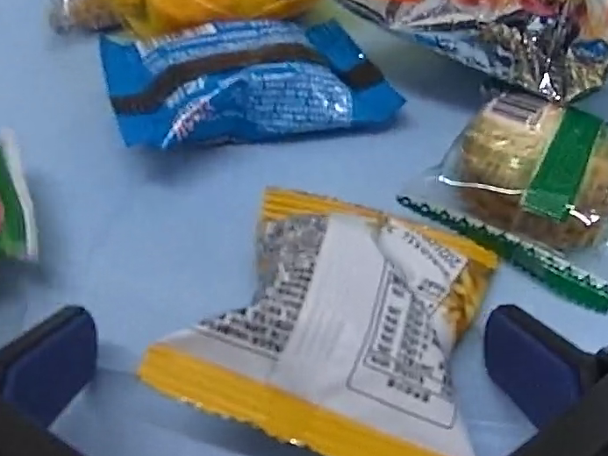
- What's the span of the blue packet along its longest direction?
A: 9.5 centimeters
B: 4.7 centimeters
- A: 9.5 centimeters
- If I'm looking through this camera, how far away is the round brown snack @ (503, 148)?
A: 29.5 centimeters
B: 18.6 centimeters
- B: 18.6 centimeters
- If you stretched a string from the blue packet @ (249, 81) straight to the round brown snack @ (503, 148), how long would it be?
A: 16.5 centimeters
B: 8.3 centimeters
C: 32.6 centimeters
- B: 8.3 centimeters
